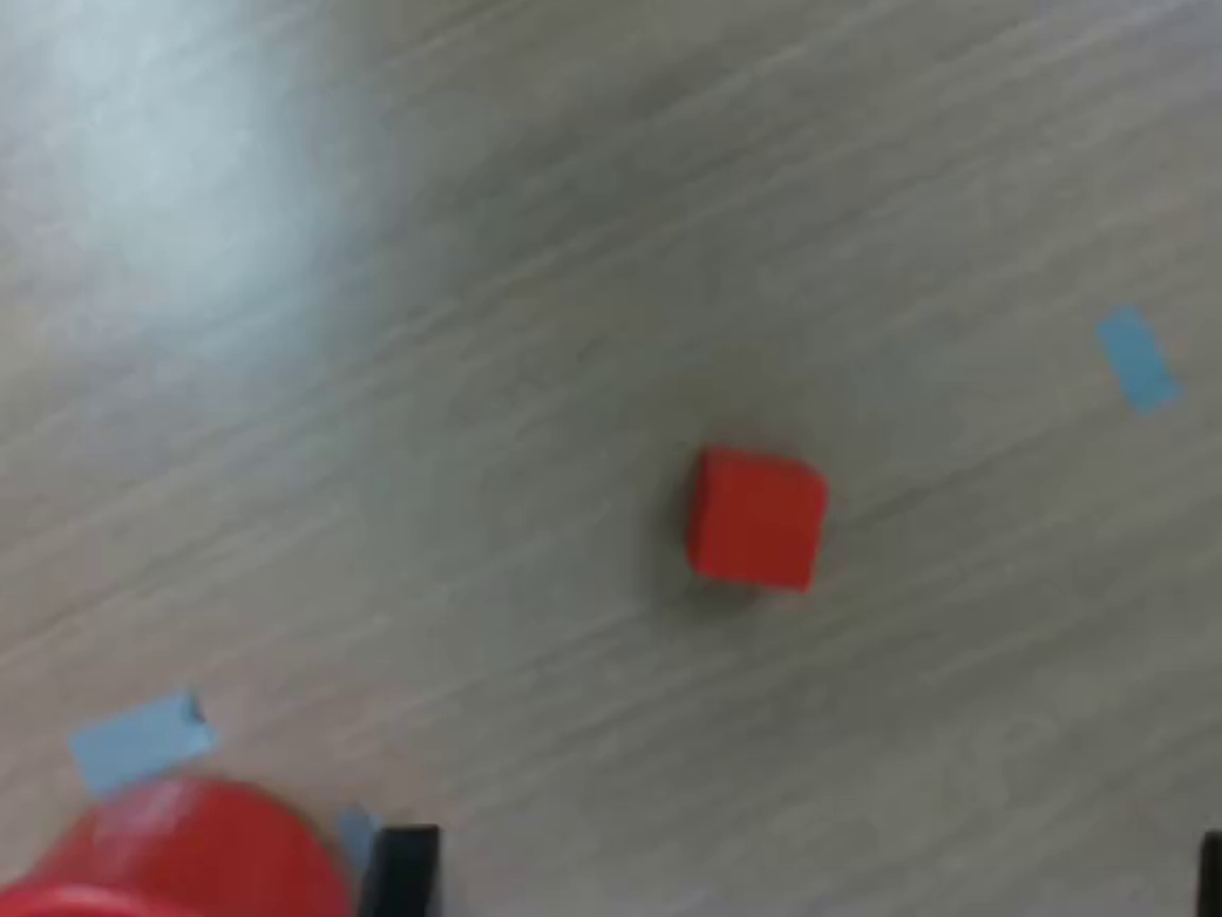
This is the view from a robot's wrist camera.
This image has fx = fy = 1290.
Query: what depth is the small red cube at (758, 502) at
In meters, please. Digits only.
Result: 0.282
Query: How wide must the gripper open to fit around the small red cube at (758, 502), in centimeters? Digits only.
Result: 2.8
